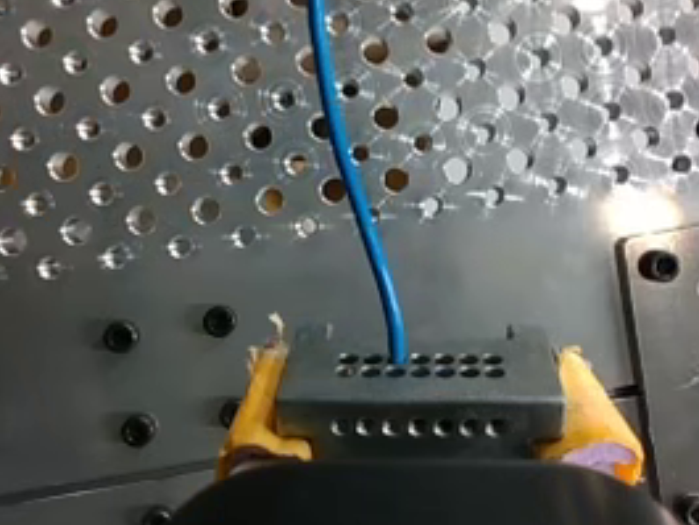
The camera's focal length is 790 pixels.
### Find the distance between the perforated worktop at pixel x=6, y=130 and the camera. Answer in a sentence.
The perforated worktop at pixel x=6, y=130 lies at roughly 25.2 cm from the camera.

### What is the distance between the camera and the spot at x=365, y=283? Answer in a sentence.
The picture puts the spot at x=365, y=283 at a depth of 25.3 cm.

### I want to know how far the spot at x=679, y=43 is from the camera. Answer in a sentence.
The spot at x=679, y=43 has a depth from the camera of 24.4 cm.

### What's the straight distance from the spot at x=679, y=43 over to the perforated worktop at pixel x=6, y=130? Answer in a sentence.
The straight-line distance between the spot at x=679, y=43 and the perforated worktop at pixel x=6, y=130 is 21.0 cm.

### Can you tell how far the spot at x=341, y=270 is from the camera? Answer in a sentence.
Looking through the camera, the spot at x=341, y=270 is about 25.3 cm away.

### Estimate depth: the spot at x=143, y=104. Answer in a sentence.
The spot at x=143, y=104 lies at roughly 25.0 cm from the camera.

